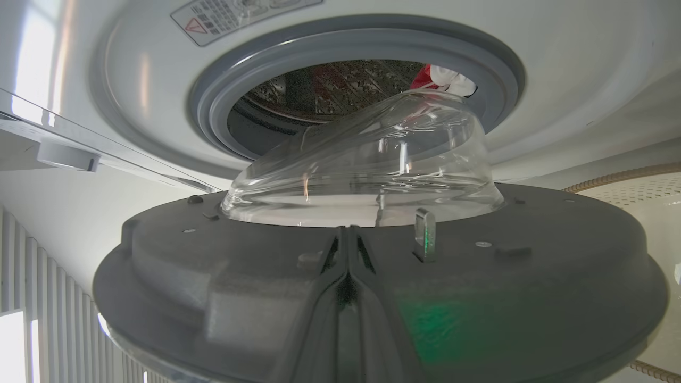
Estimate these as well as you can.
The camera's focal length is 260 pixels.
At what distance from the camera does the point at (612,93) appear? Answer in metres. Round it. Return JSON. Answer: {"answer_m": 0.23}
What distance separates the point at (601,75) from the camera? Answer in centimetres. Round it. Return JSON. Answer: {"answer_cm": 20}
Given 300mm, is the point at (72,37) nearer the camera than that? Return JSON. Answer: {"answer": true}
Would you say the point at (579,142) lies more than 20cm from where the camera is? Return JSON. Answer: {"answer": true}
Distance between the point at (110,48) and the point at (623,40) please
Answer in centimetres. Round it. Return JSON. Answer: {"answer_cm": 31}
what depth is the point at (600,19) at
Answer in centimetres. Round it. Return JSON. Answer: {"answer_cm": 14}
